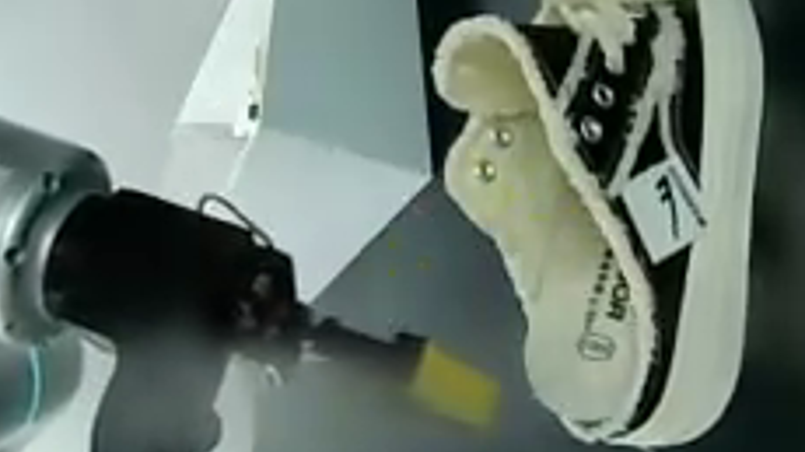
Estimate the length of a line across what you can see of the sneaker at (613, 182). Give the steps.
Physical size ≈ 13.4 cm
Opposite edges: (446, 182), (750, 182)
Size in the image = 750 - 446 = 304 px
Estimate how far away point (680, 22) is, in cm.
29.7
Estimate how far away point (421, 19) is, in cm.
64.6
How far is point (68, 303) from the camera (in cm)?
27.6
